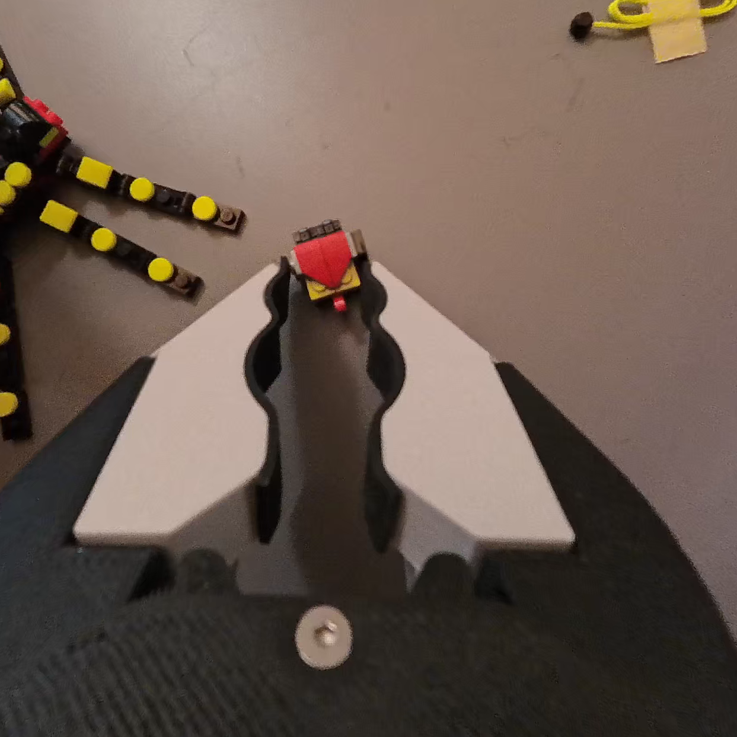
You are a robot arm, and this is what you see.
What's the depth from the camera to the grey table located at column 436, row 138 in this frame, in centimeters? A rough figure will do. 16
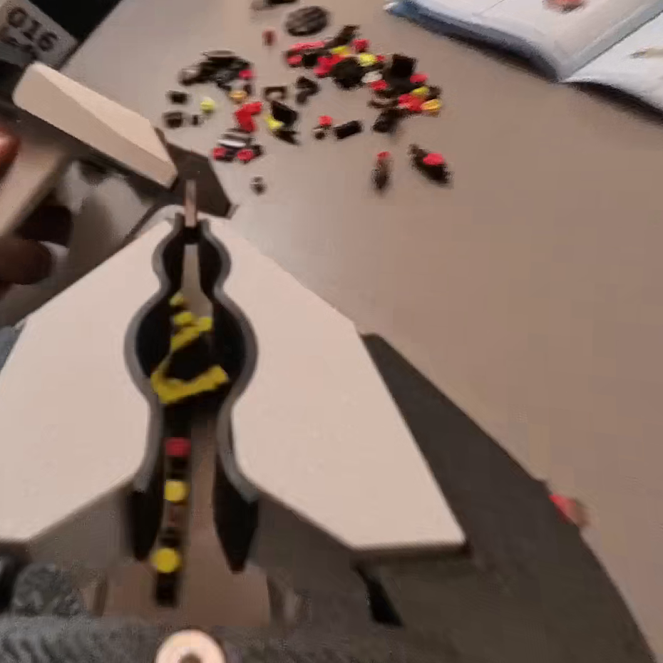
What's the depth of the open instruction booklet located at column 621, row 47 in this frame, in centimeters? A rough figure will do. 35
